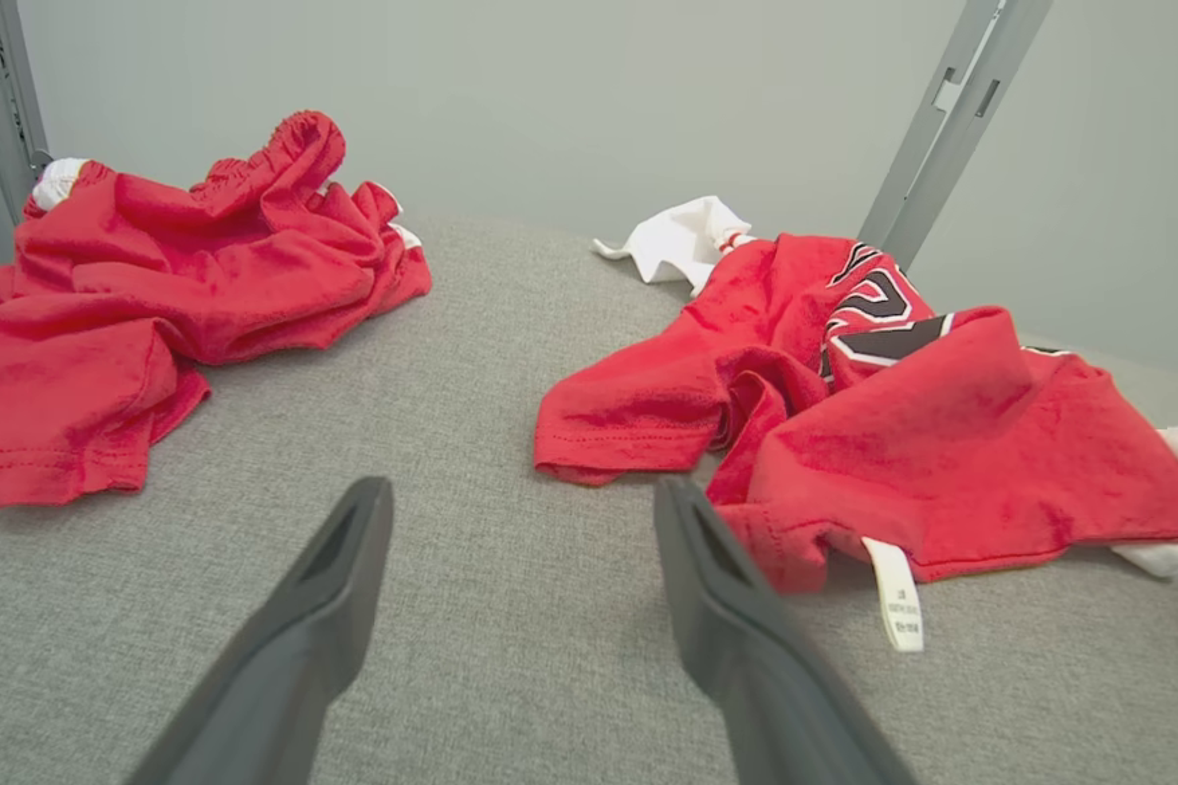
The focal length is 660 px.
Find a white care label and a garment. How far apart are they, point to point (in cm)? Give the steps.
White care label: pixel (898, 595), depth ≈ 17.8 cm
Garment: pixel (164, 279), depth ≈ 26.6 cm
Gap in the image plane ≈ 27.1 cm
Depth gap = 26.6 - 17.8 = 8.8 cm
Total distance = sqrt(gap in the image plane^2 + depth gap^2) = sqrt(27.1^2 + 8.8^2) = 28.5 cm
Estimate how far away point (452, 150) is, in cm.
73.4
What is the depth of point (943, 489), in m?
0.252
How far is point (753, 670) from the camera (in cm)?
7.2
